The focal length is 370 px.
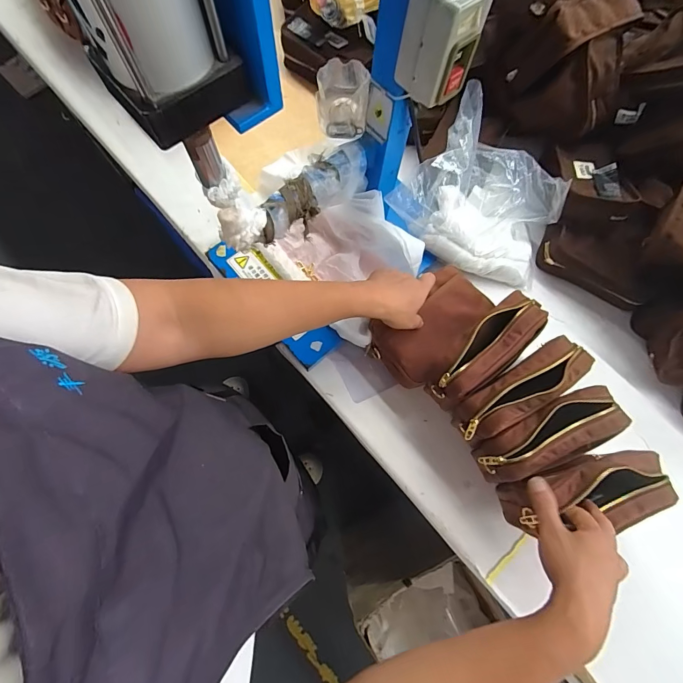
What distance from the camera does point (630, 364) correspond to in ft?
2.018

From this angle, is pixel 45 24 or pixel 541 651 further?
pixel 45 24

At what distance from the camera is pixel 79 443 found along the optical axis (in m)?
0.197

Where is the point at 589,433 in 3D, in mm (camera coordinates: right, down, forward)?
(311, 116, 462)

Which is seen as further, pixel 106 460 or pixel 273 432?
pixel 273 432

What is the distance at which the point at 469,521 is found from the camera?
53.5 centimetres

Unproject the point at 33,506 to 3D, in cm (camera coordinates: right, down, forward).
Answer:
(-12.9, 6.9, 15.4)

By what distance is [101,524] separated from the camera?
0.593 feet

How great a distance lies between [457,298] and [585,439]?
9.89 inches

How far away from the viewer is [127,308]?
304mm

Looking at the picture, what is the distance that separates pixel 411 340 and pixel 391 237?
0.154 m

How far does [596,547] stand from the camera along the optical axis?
0.353 metres

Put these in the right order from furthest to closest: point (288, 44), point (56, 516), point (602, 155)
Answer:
1. point (288, 44)
2. point (602, 155)
3. point (56, 516)

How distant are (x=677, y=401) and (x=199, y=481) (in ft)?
2.322

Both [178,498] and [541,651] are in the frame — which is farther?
[541,651]

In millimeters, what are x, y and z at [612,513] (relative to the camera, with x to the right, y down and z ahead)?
(324, 206, 440)

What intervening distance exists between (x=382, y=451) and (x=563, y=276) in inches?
17.17

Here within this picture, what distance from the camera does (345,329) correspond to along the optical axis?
0.557 metres

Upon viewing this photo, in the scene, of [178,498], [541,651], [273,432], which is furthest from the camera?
[273,432]

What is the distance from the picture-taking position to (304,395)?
4.024 ft

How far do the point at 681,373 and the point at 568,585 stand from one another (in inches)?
16.71

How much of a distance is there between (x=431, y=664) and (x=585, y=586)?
0.152m

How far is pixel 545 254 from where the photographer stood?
0.623 m
